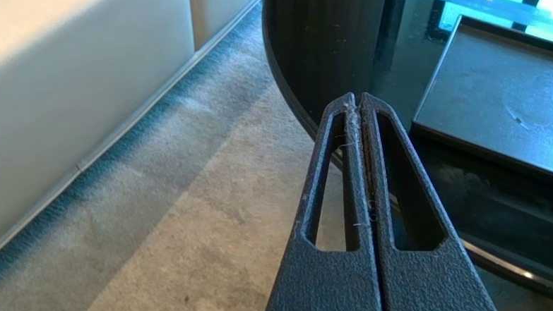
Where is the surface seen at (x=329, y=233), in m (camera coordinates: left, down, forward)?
(-0.106, 0.157, 0.923)

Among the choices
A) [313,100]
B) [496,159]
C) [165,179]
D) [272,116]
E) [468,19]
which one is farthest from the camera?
[272,116]

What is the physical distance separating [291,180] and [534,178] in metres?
0.608

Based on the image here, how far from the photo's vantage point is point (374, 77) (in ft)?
1.888

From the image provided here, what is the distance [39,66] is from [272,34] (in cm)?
34.4

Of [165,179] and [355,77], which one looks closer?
[355,77]

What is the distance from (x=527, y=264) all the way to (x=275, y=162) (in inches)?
27.42

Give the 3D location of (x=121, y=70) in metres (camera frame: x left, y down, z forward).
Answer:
(0.283, -0.155, 0.869)

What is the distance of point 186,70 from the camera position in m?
1.101

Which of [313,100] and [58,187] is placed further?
[58,187]

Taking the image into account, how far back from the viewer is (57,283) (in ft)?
2.888

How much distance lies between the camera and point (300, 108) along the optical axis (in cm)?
53.7

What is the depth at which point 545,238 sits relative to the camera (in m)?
0.421

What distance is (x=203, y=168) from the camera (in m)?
1.050

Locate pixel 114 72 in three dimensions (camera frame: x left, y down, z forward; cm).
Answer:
(29.2, -14.9, 85.6)

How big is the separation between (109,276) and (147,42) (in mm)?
446

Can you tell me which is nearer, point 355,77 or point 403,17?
point 355,77

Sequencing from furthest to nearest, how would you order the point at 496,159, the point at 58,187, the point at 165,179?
the point at 165,179 > the point at 58,187 > the point at 496,159

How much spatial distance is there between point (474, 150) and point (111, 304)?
2.232 feet

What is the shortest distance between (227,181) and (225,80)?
1.090 feet

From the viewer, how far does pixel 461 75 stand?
0.566 meters

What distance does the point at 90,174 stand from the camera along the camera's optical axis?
3.429ft

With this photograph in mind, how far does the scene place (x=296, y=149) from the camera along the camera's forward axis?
3.546 ft
